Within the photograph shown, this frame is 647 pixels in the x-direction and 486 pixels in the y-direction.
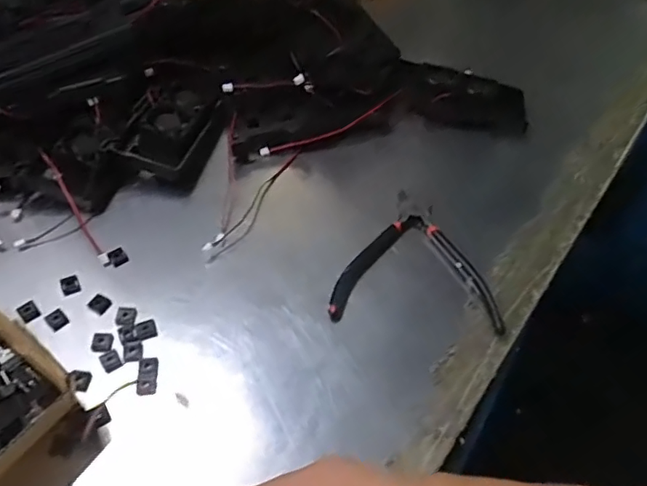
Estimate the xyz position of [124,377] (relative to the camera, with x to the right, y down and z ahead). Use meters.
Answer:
(-0.139, 0.093, 0.400)

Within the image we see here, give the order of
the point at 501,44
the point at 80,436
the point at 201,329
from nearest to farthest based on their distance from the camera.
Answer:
the point at 80,436 < the point at 201,329 < the point at 501,44

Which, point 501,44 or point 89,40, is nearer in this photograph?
point 89,40

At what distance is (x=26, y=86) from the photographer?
1.630 feet

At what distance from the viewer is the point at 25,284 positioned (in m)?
0.443

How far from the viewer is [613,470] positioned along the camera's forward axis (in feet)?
3.567

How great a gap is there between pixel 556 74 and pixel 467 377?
0.609 meters

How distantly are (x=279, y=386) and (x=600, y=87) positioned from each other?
1.966ft

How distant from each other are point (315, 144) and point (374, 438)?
0.936 feet

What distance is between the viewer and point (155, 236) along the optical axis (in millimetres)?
480

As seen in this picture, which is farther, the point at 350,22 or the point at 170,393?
the point at 350,22

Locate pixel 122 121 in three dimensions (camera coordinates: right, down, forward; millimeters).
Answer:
(-181, -109, 517)

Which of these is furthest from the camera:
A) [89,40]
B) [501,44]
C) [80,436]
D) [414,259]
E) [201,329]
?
[501,44]

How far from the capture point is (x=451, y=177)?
1.694ft

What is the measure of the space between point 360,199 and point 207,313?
0.171m

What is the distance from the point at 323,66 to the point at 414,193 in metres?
0.159

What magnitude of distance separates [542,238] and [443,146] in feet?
0.400

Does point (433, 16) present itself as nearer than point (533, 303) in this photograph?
No

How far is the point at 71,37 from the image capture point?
53.1 centimetres

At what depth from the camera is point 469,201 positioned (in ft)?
1.671

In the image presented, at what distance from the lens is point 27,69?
0.502 metres

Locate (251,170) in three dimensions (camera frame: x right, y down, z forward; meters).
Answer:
(-0.067, -0.067, 0.533)

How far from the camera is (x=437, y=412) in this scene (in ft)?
1.305
